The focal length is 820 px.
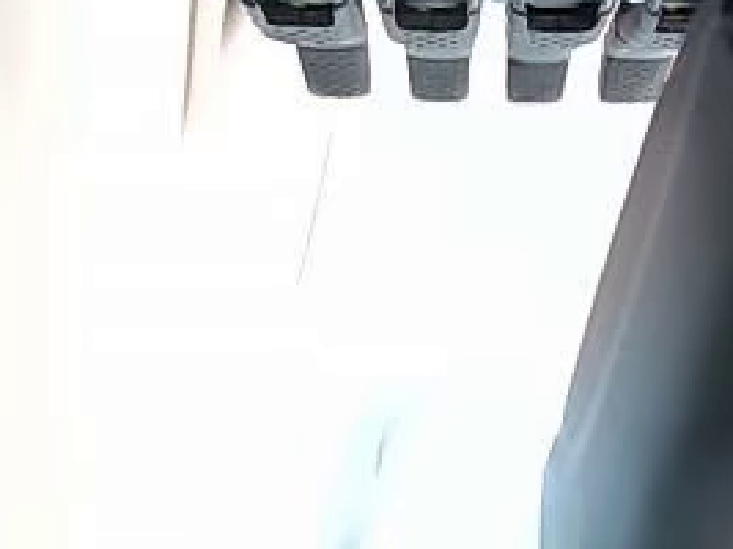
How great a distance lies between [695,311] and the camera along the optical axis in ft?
0.20

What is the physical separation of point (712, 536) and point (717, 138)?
3.2 cm

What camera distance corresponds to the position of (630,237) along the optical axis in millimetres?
71

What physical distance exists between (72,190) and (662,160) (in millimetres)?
162

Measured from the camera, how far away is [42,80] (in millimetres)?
176

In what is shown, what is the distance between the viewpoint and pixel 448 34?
0.445 ft

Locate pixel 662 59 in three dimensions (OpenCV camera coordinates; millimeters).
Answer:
(48, -35, 125)

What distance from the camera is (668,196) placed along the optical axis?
0.06 m

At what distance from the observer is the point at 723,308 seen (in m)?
0.06

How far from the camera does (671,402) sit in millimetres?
64

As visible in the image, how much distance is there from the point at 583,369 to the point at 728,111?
0.03 meters

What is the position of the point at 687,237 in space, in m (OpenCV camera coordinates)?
(0.025, -0.003, 0.061)

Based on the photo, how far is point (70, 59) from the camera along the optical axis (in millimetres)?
177

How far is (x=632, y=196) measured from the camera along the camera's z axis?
0.07 meters

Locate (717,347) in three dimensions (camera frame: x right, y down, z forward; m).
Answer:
(0.027, 0.005, 0.059)
